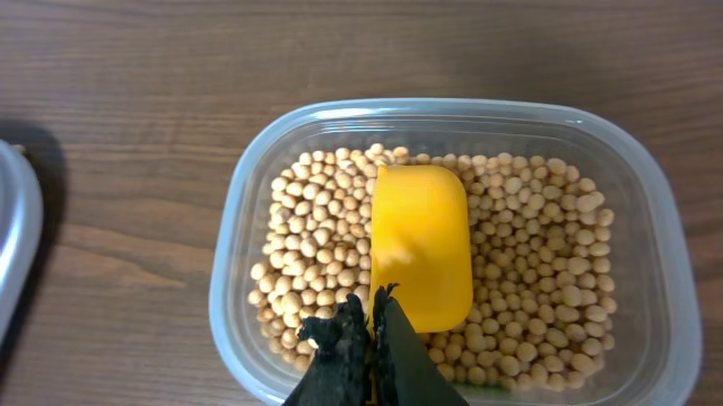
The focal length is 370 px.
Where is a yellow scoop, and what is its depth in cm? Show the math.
Location: (420, 226)
Edge pixels: (421, 166), (421, 332)
Span in the image = 332 - 166 = 166 px
True span ≈ 6.3 cm
Distance = focal length * true span / span in the image = 370 * 6.3 / 166 = 14.0 cm
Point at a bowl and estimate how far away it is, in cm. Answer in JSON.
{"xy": [437, 125], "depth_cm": 15.3}
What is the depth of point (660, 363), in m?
0.112
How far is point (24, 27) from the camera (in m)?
0.289
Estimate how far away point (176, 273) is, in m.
0.211
